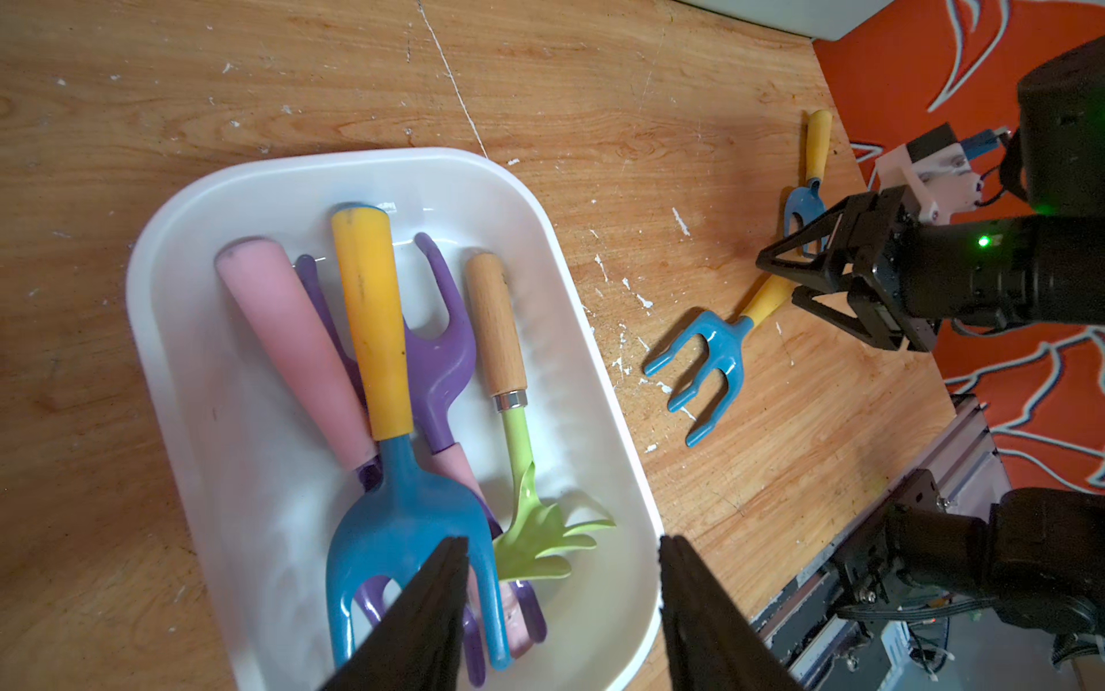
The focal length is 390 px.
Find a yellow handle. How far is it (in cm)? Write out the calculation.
Position in the image: (362, 226)
Edges: (357, 207), (398, 436)
Size in pixels = sqrt((398 - 357)**2 + (436 - 207)**2) = 233 px
Real size ~ 9.9 cm
Distance = focal length * real size / size in pixels = 390 * 9.9 / 233 = 16.6 cm
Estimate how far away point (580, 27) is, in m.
0.346
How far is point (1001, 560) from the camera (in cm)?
30.5
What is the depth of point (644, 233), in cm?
32.5
